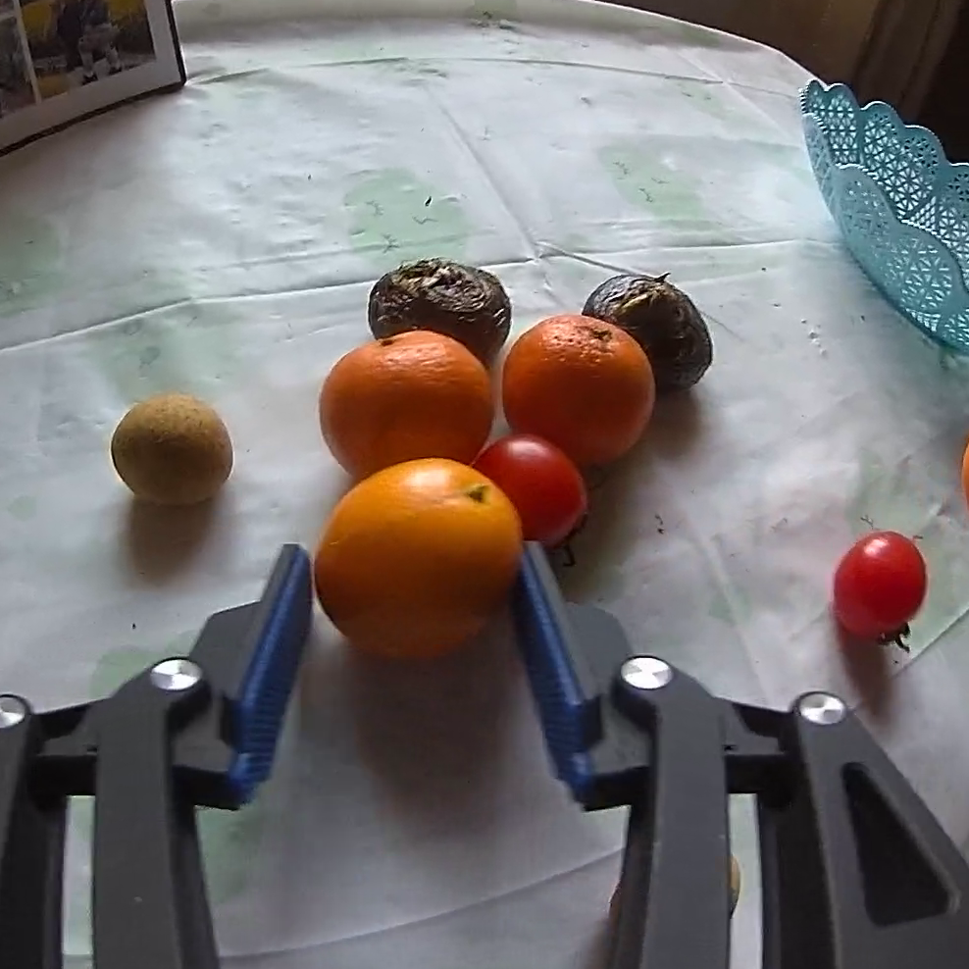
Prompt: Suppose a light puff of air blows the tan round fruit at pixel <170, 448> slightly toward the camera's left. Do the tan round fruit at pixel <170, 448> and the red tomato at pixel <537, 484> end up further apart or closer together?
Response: further apart

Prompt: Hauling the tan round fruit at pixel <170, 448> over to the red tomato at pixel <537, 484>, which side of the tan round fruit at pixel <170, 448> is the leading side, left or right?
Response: right

